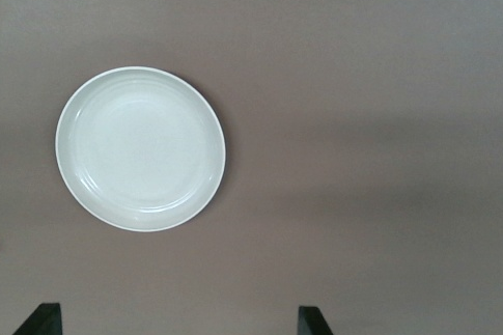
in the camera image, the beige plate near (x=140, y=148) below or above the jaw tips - above
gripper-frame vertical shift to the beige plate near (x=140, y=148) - up 4.6 cm
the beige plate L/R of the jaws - left
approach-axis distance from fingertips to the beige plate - 33.0 cm
